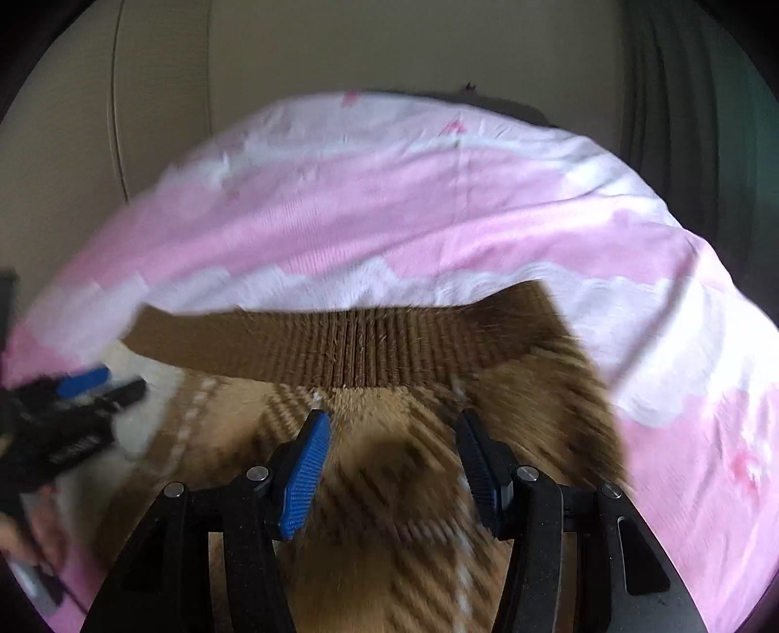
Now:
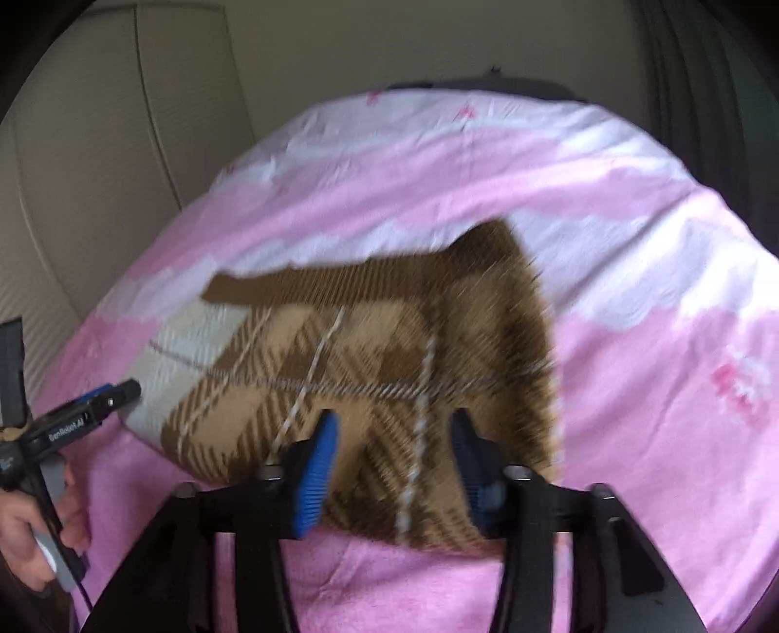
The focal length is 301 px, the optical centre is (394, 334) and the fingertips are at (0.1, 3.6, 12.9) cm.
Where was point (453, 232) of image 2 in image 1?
[464, 285]
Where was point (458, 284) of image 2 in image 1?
[492, 373]
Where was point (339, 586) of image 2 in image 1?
out of view
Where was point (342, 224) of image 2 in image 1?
[307, 256]
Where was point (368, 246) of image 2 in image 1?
[346, 293]
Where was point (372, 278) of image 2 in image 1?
[358, 346]
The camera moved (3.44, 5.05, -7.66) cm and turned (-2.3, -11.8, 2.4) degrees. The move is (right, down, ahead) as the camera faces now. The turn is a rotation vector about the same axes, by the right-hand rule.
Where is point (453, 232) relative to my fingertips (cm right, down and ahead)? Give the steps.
Match in image 1: (464, 285)
Lens distortion: small
With the camera's turn undone = (464, 285) rotated by (2.3, 11.8, -2.4) degrees = (532, 264)
Disparity in x = 532 - 453 = 79 px
Pixels from centre = 532 - 394 = 138 px
Depth = (focal length * move right - pixels from centre * move ahead) / disparity = (301 * 3.44 - 138 * (-7.66)) / 79 = (1035.44 - (-1057.08)) / 79 = 2092.52 / 79 = 26.5 cm
Right of the camera: about 5.5 cm
Down from the camera: about -9.6 cm
From the fingertips = (right, down, depth) - fingertips = (5.5, -9.6, 26.5) - (0.1, 3.6, 12.9) = (5.4, -13.2, 13.6) cm
If I closed now, would that point be between the fingertips? no
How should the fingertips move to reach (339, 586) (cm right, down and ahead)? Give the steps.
Match in image 1: out of view, so can't triangulate
Depth: about 11.4 cm
Right of the camera: about -2.9 cm
Down from the camera: about 13.2 cm
From the fingertips = (right, down, depth) - fingertips = (-2.9, 13.2, 11.4) - (0.1, 3.6, 12.9) = (-3.0, 9.6, -1.5) cm
If I closed now, would that point be between the fingertips? no
